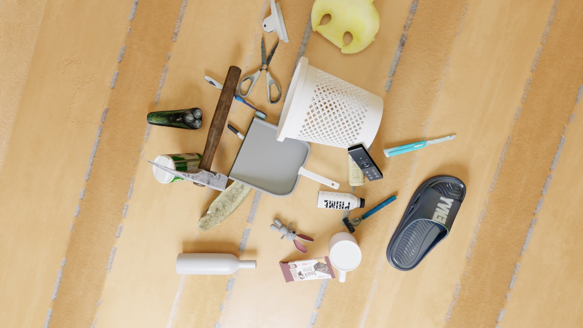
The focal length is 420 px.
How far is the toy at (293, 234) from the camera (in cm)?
104.5
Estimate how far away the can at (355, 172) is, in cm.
102.2
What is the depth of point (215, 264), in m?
1.023
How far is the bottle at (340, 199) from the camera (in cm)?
102.7
